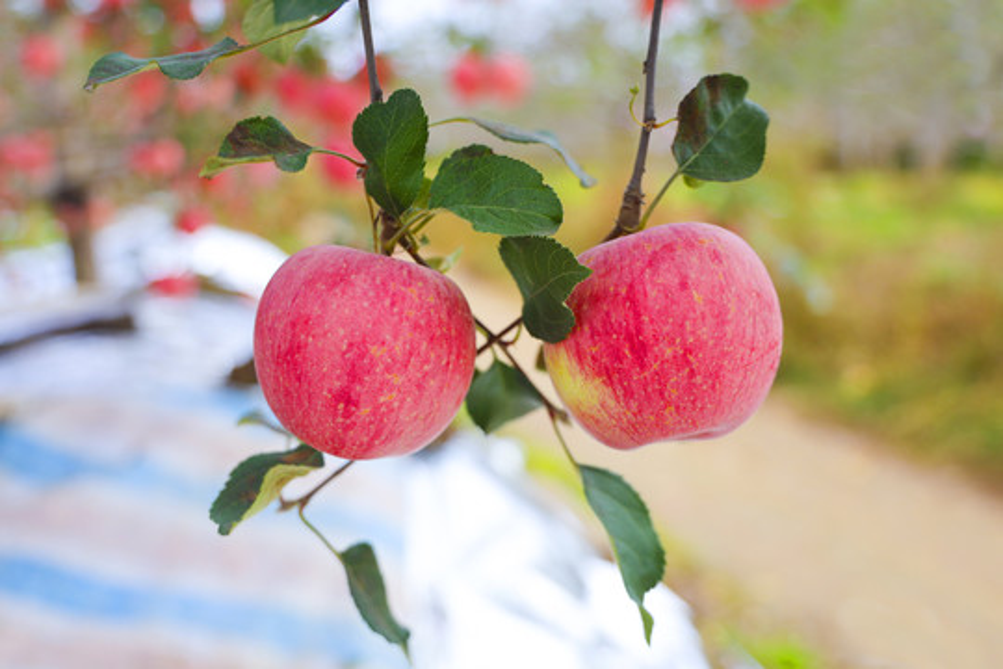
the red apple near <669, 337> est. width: 3.4 inches
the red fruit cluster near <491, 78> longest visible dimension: 5.1 inches
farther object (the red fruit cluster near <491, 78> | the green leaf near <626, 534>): The red fruit cluster
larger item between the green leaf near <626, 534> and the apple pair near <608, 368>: The apple pair
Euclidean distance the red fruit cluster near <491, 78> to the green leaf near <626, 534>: 58.5 inches
